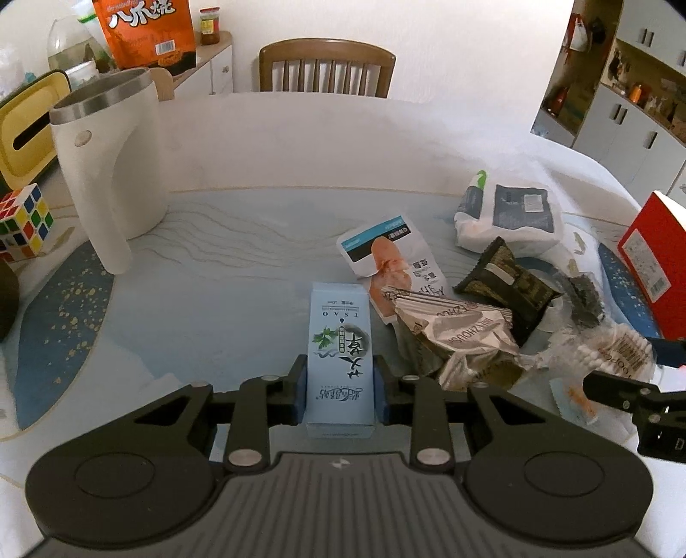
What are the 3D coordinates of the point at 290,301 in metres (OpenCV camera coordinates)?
(-0.035, 0.013, 0.215)

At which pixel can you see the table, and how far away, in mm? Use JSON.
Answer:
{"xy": [240, 240], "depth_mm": 246}

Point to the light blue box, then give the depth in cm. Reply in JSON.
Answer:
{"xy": [340, 343], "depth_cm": 13.3}

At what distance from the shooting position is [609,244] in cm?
32.8

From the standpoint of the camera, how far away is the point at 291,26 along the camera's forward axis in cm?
81.6

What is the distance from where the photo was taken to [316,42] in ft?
2.608

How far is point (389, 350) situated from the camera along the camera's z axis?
0.197 m

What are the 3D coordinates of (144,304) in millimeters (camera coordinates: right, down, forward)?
(-142, 15, 198)

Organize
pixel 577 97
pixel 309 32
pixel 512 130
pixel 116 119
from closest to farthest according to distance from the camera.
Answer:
pixel 116 119 < pixel 512 130 < pixel 309 32 < pixel 577 97

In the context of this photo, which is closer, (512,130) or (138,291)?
(138,291)

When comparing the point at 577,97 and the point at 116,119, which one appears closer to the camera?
the point at 116,119

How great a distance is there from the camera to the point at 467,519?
0.132 feet

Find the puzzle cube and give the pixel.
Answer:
(23, 223)

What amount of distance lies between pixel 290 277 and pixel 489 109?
1301mm

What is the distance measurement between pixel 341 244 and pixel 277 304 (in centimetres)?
6.1

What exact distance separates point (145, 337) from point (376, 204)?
0.227 metres

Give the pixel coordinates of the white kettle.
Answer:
[113, 171]

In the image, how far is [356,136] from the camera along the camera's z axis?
0.386 m

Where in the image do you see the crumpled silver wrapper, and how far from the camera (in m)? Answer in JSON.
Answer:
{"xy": [461, 339], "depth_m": 0.160}

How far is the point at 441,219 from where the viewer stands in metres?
0.294

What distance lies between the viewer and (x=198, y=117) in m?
0.400

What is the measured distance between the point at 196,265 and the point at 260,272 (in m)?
0.051
